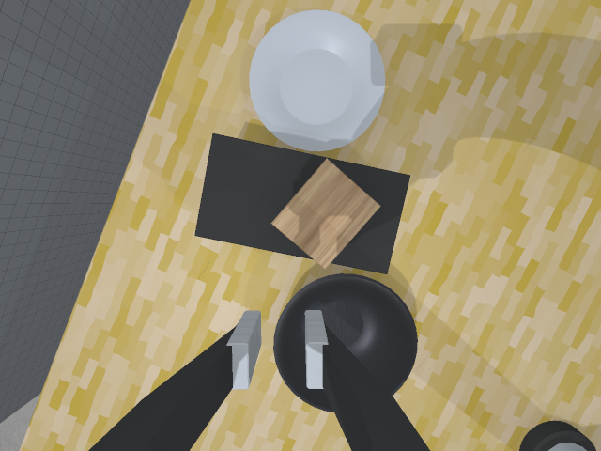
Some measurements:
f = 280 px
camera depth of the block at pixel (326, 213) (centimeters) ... 23.6
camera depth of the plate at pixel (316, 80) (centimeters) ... 33.3
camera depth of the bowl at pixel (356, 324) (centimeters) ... 35.9
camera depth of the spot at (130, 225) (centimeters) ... 34.9
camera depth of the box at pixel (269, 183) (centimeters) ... 26.7
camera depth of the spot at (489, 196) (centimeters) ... 35.2
